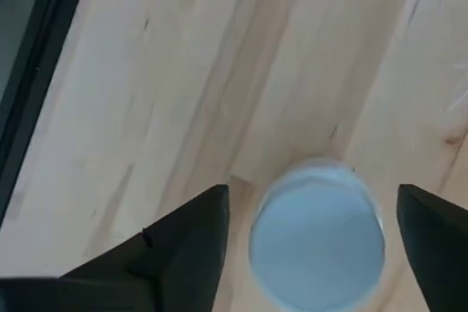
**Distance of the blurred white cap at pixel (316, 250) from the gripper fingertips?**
Approximately 14 millimetres.

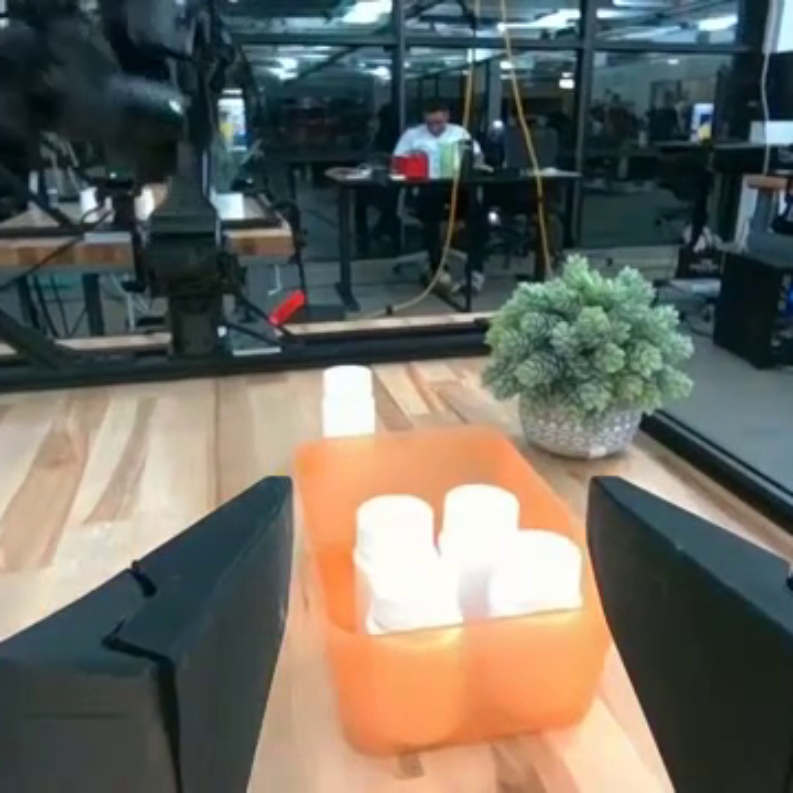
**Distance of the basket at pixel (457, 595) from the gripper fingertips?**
Approximately 218 millimetres.

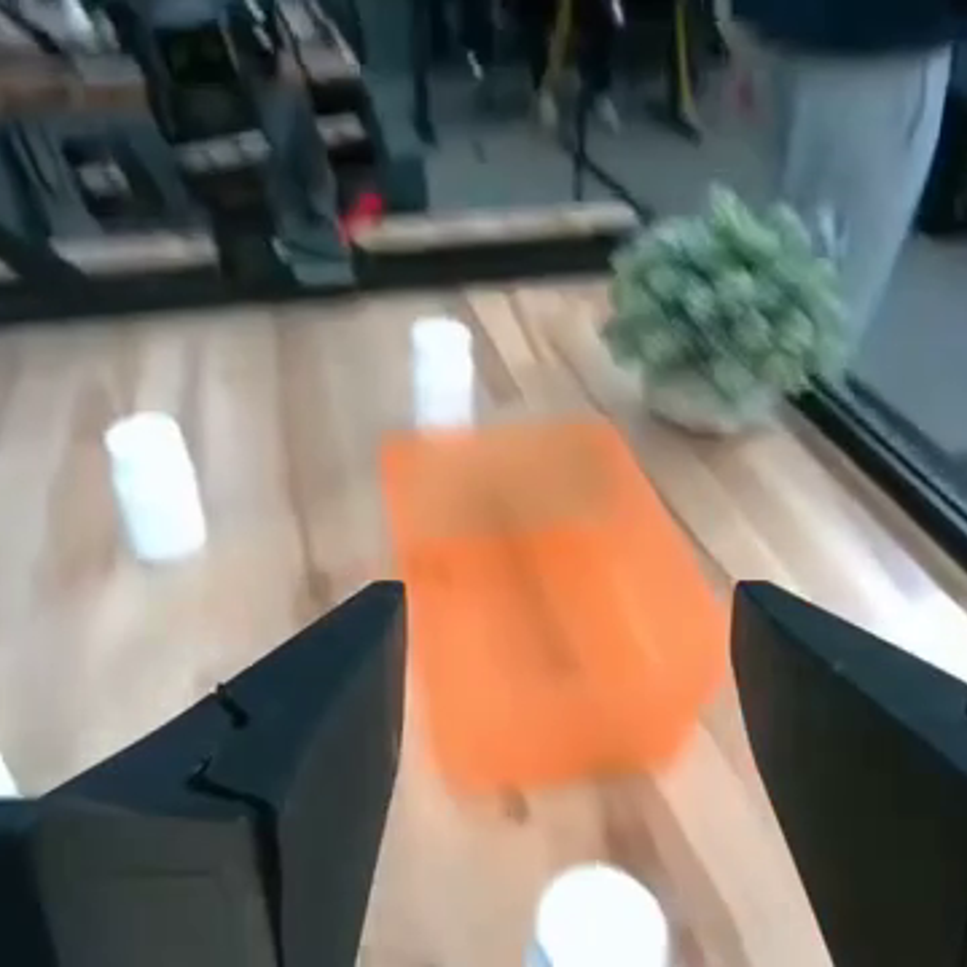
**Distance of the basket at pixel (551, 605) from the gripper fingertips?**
Approximately 353 millimetres.

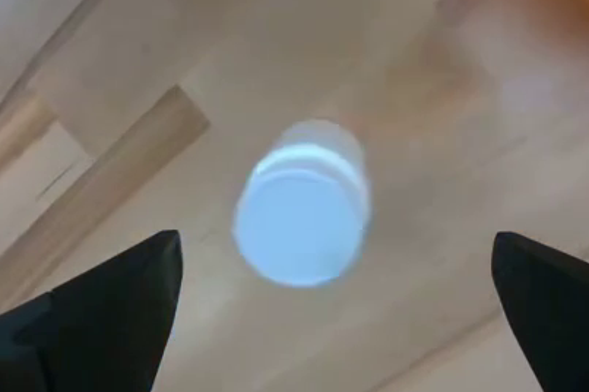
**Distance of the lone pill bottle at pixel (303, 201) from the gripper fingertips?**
Approximately 25 millimetres.

